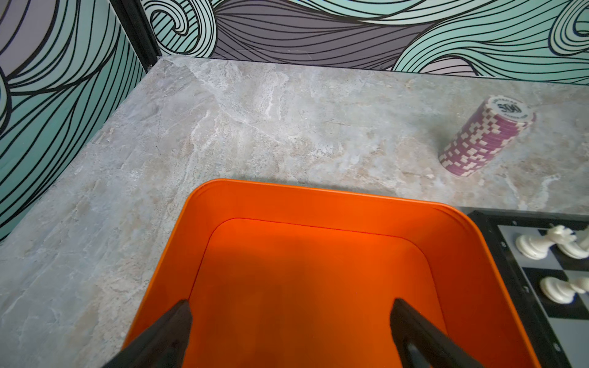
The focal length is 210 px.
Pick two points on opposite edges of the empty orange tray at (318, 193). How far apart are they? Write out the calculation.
Real size ≈ 18.4 cm
Edges: (154, 273), (499, 273)
Apparent size = 499 − 154 = 345 px
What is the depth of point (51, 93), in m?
0.25
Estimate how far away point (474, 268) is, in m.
0.13
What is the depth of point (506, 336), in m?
0.10
